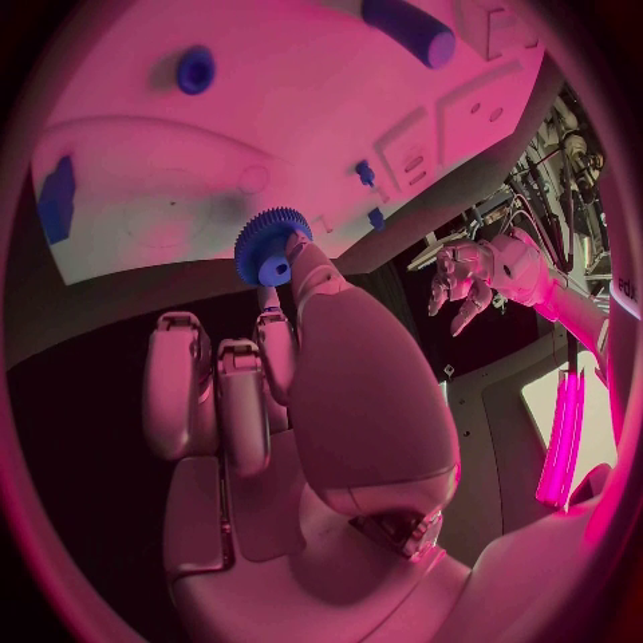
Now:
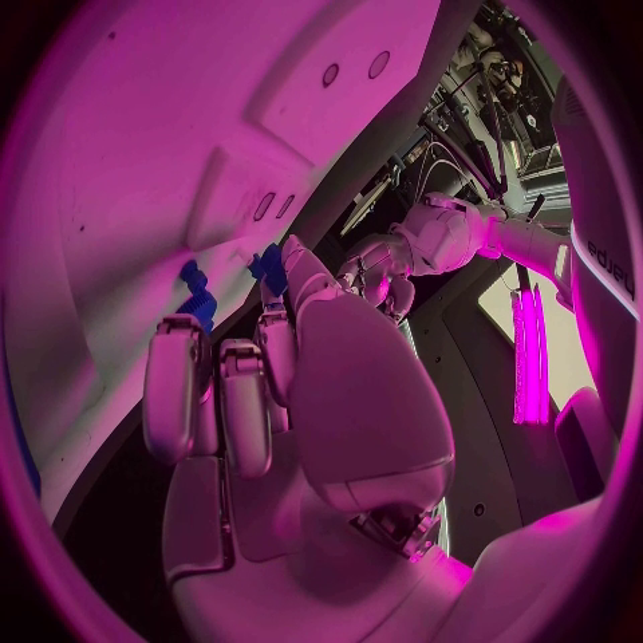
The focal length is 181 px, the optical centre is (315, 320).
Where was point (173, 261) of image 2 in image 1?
[366, 148]
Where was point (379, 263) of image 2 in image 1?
[468, 261]
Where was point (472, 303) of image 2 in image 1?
[515, 390]
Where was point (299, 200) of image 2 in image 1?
[422, 184]
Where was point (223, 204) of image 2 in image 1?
[409, 138]
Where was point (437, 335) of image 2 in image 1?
[472, 409]
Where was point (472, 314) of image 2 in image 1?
[512, 401]
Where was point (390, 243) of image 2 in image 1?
[479, 249]
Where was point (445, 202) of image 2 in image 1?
[525, 238]
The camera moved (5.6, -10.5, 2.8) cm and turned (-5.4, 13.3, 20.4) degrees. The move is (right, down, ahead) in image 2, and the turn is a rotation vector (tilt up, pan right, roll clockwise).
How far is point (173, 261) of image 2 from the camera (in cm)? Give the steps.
Same point in image 1: (366, 148)
Lens distortion: too large to triangulate
Depth by eye ~ 8.8 cm
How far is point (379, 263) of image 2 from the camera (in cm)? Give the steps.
Same point in image 1: (468, 261)
Lens distortion: too large to triangulate
Depth by eye ~ 22.8 cm
